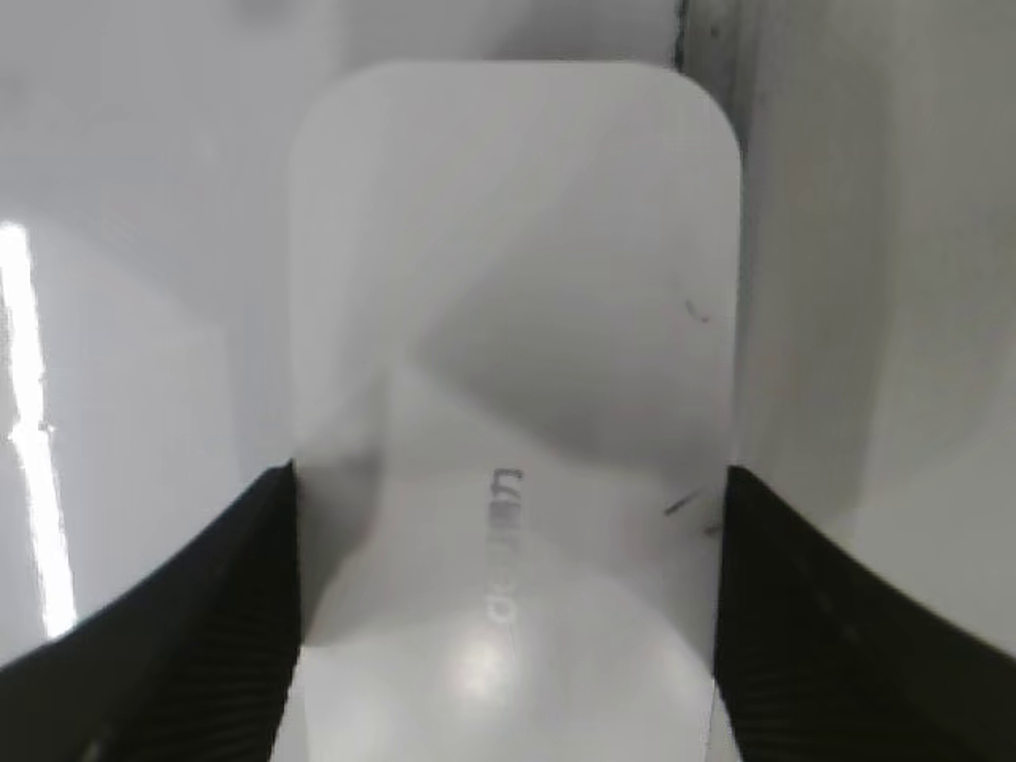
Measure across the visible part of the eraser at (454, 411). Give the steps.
Actual span ≈ 6.0 cm
Edges: (294, 411), (731, 411)
Span in pixels = 731 - 294 = 437 px
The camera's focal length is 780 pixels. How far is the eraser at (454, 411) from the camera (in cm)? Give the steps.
Depth = focal length × actual span / span in pixels = 780 × 6.0 / 437 = 10.7 cm
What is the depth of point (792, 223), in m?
0.15
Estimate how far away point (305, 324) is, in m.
0.11
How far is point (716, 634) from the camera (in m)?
0.11
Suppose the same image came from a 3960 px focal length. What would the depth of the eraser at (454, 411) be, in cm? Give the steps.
Depth = focal length × actual span / span in pixels = 3960 × 6.0 / 437 = 54.4 cm
